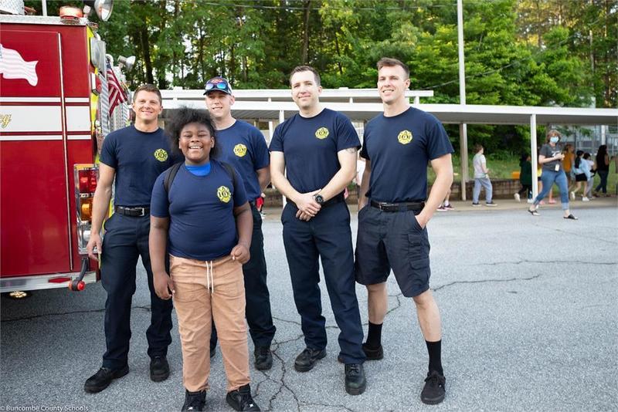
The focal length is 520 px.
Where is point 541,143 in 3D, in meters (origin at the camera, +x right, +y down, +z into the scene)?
(12.02, -3.22, 27.05)

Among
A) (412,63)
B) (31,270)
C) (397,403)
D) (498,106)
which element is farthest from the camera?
(412,63)

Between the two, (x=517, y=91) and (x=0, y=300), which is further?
(x=517, y=91)

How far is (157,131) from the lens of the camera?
11.9ft

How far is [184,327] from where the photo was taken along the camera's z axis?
119 inches

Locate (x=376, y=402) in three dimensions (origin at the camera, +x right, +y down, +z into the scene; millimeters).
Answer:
(407, 1184, 3146)

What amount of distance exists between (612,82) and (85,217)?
127ft

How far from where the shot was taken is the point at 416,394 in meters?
3.23

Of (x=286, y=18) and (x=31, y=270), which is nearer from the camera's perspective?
(x=31, y=270)

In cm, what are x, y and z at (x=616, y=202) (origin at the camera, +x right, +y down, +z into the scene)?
(878, -10, 1489)

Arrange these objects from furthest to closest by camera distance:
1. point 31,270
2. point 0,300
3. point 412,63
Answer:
point 412,63 > point 0,300 > point 31,270

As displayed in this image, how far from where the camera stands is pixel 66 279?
154 inches

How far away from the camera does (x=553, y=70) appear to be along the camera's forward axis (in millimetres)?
25953

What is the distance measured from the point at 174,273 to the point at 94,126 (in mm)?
1605

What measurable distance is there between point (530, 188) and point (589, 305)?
40.8ft

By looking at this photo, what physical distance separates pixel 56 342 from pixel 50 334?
242 millimetres

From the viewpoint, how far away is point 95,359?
3920 mm

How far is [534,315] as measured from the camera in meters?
4.70

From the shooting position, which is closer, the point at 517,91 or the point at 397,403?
the point at 397,403

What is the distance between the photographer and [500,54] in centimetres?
2408

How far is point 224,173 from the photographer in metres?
3.06

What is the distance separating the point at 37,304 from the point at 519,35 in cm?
4235

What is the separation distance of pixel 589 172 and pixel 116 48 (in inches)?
662
